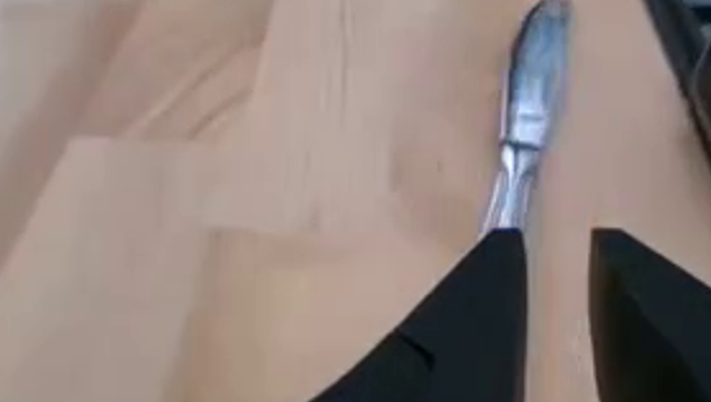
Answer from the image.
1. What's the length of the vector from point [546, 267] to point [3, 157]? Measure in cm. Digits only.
15.5
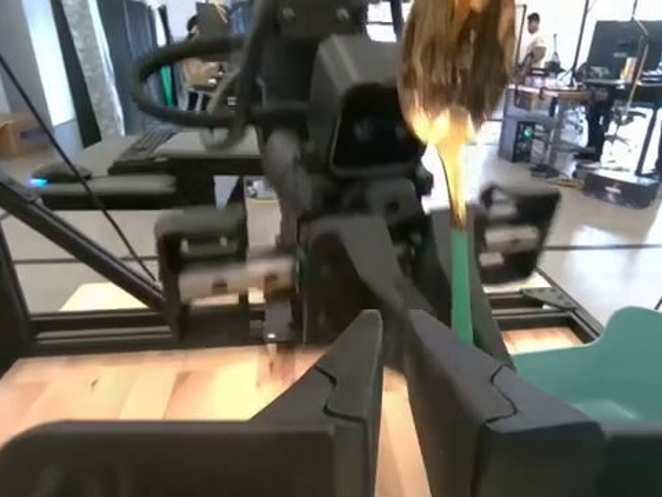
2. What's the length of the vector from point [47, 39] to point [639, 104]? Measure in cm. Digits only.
585.2
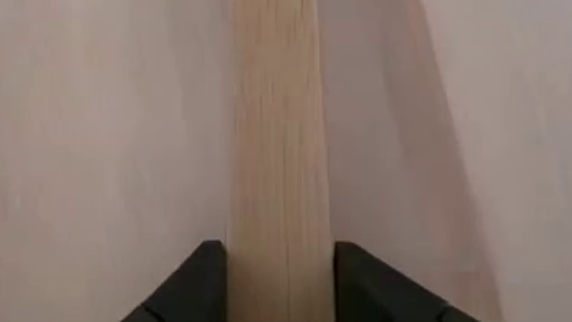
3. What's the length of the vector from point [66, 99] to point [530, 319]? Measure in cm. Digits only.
12.9
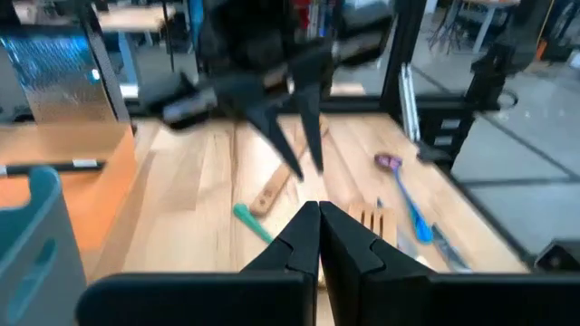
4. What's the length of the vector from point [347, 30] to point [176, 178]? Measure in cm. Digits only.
32.9
